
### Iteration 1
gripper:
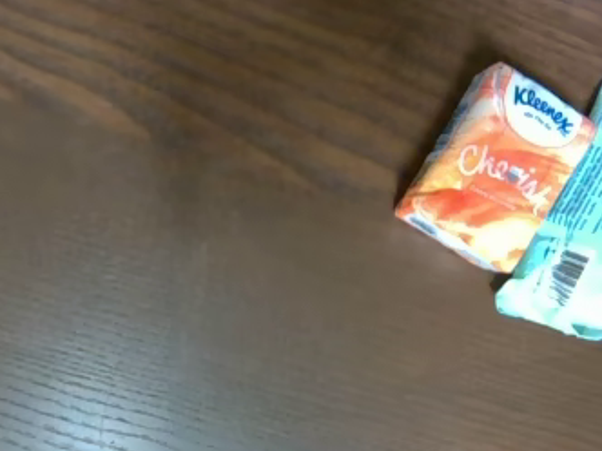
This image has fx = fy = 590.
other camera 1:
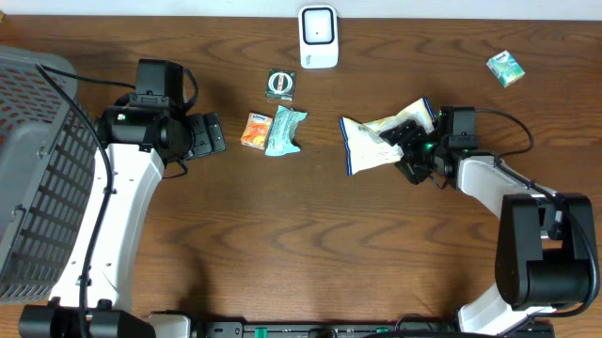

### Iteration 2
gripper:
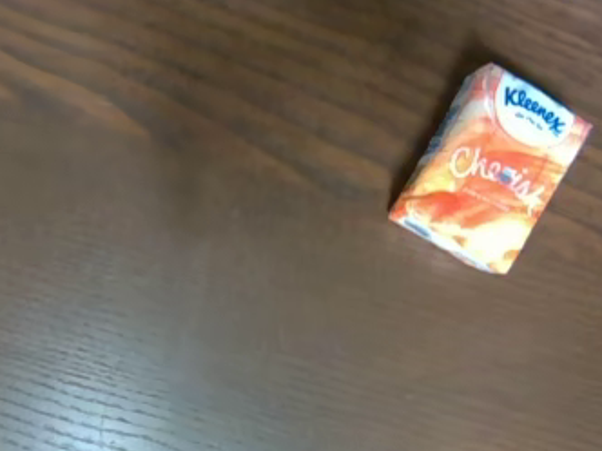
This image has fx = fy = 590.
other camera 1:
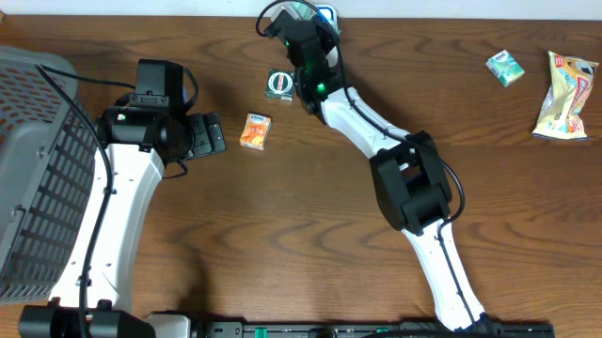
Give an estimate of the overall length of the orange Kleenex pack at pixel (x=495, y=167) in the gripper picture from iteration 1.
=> 7.4 cm.
